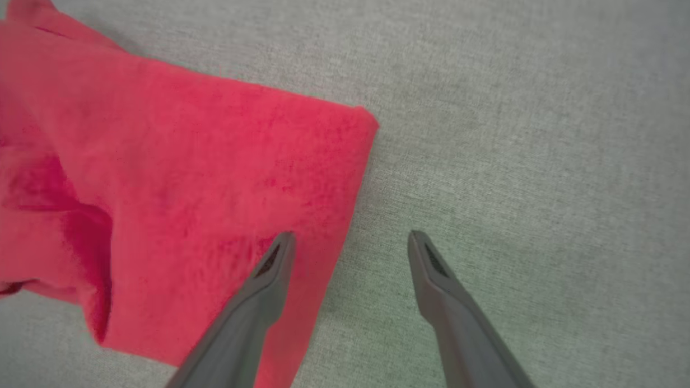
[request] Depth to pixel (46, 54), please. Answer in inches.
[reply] around 4.4 inches
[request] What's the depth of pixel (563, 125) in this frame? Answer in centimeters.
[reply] around 14.5 centimeters
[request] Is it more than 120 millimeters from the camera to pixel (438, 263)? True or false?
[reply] false
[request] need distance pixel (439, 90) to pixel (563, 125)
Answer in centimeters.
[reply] around 6.9 centimeters
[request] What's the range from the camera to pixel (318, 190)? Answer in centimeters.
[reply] around 12.1 centimeters
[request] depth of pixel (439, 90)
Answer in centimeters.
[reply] around 14.8 centimeters
